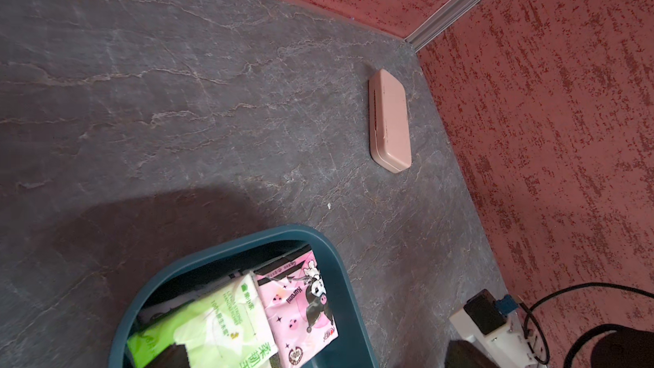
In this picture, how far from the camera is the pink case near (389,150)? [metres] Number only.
0.406
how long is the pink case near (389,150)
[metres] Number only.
0.168
